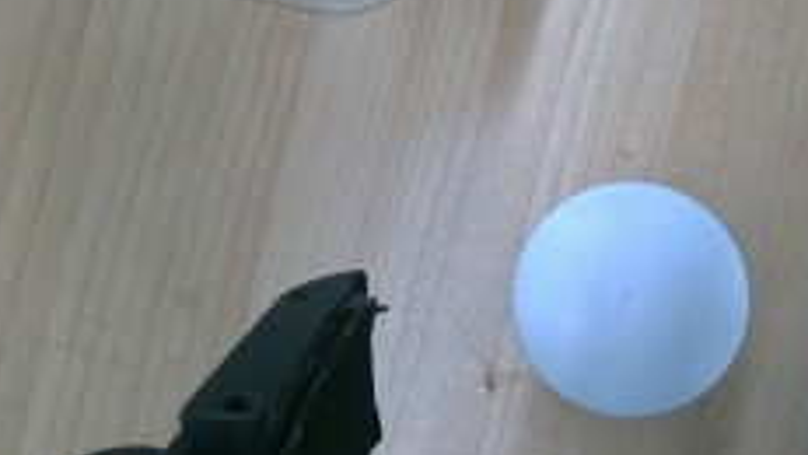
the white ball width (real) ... 38 millimeters.
